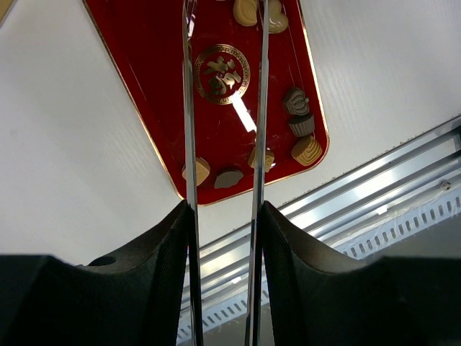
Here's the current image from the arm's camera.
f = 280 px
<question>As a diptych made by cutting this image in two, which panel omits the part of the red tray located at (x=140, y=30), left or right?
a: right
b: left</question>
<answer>a</answer>
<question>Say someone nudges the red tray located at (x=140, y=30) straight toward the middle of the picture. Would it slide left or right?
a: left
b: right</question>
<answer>b</answer>
